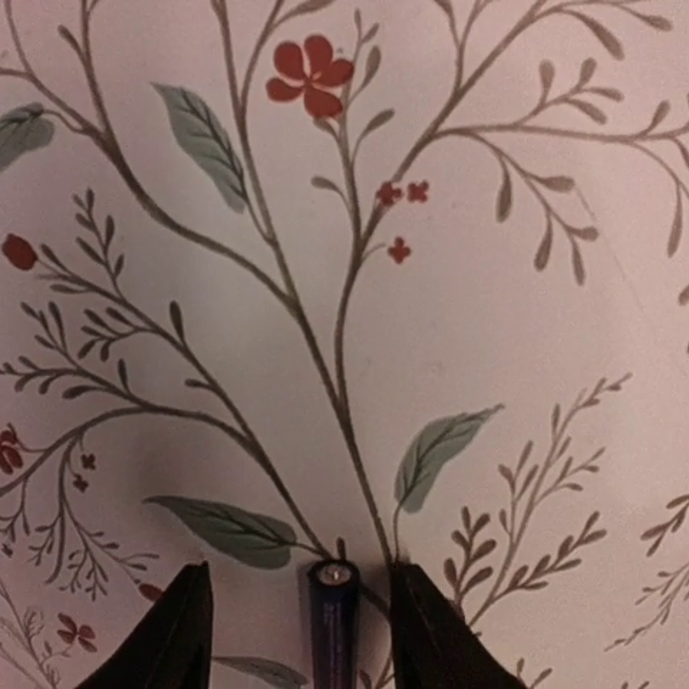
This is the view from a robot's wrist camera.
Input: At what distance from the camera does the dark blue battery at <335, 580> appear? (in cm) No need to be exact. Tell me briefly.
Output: Depth: 9 centimetres.
